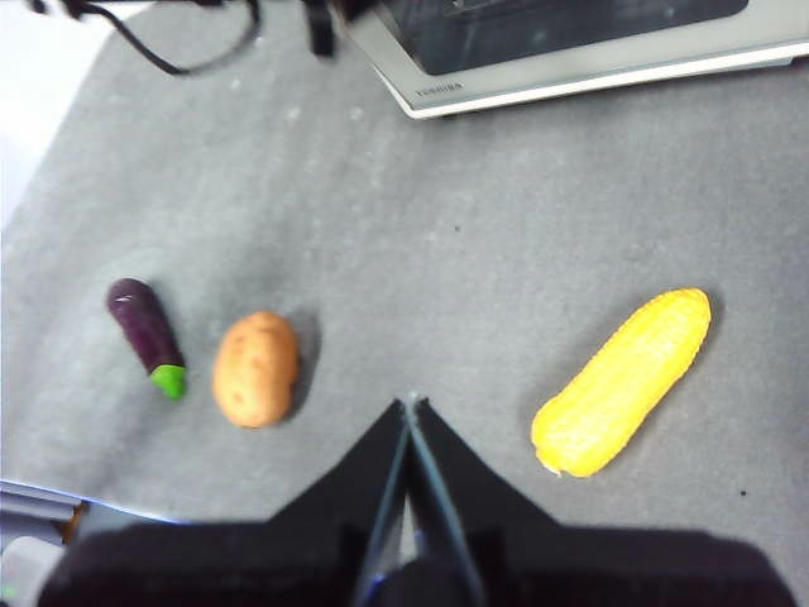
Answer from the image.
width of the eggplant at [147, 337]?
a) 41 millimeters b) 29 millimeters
a)

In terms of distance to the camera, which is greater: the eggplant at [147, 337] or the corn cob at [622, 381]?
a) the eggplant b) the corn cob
a)

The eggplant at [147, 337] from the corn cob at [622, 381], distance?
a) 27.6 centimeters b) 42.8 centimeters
b)

